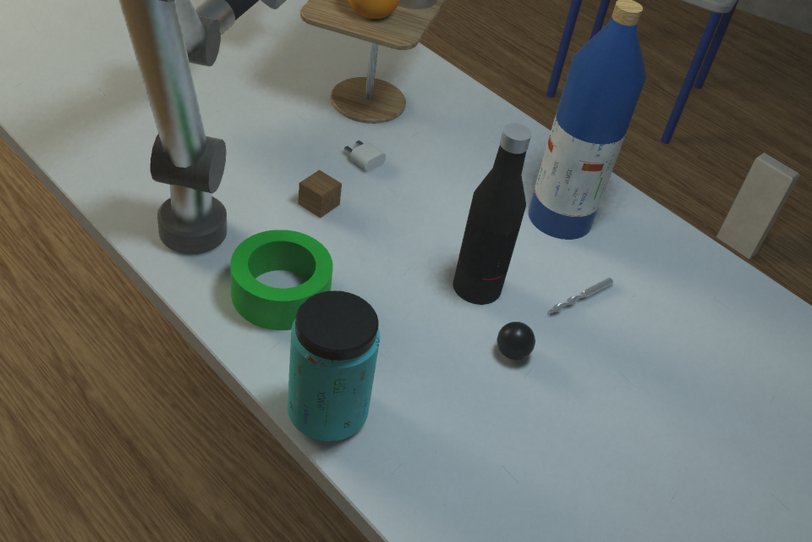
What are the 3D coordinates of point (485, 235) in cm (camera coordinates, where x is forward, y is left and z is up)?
(98.4, -8.8, 3.9)

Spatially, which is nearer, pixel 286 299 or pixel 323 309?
pixel 323 309

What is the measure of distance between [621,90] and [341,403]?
18.76 inches

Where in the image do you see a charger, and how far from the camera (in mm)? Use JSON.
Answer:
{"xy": [366, 156], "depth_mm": 1202}

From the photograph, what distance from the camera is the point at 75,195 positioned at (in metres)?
1.106

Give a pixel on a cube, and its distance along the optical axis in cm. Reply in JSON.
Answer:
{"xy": [320, 193], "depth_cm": 110.8}

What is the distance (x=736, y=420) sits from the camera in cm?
98.2

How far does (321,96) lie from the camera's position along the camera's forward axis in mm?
1327

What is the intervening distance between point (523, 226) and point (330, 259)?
0.962 ft

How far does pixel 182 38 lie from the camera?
2.725 feet

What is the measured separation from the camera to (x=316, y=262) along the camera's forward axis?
1007mm

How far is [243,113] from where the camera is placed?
1272 millimetres

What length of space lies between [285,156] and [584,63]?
429 mm

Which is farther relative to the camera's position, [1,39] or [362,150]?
[1,39]

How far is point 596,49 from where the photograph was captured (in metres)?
1.000

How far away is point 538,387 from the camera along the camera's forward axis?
38.57 inches

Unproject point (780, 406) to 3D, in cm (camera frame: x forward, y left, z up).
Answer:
(100.4, -42.4, -15.4)

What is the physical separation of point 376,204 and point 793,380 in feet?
1.810
